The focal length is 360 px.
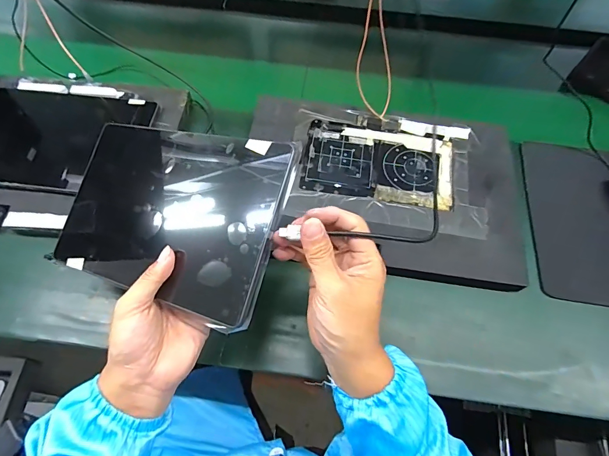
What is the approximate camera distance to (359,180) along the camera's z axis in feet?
1.635

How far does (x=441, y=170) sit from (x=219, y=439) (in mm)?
509

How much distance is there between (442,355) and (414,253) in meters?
0.128

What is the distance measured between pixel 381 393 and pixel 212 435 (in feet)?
1.154

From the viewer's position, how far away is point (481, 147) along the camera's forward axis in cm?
52.4

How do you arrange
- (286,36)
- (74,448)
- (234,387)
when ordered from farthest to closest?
(286,36) → (234,387) → (74,448)

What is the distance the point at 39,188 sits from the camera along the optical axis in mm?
490

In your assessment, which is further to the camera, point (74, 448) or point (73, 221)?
point (73, 221)

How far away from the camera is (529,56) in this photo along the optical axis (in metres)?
0.689

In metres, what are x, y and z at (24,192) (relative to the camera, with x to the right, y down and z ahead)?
(-0.379, -0.049, 0.482)

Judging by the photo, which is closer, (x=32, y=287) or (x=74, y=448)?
(x=74, y=448)

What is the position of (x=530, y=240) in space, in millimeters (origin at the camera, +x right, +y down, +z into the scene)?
(301, 17, 476)

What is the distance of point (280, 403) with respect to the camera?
3.390 feet

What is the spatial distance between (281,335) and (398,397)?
172 mm

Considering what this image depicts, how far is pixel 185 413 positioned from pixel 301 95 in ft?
1.827

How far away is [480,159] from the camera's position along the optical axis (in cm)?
51.3

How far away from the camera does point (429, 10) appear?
0.896 meters

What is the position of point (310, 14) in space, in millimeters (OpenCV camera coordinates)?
(14, -493, 820)

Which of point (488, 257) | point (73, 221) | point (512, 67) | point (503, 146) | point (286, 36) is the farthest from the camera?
point (286, 36)

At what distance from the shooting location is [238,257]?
31.0 centimetres

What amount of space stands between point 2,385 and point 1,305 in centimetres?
12.7

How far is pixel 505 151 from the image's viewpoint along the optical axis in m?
0.523

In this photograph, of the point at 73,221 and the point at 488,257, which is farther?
the point at 488,257
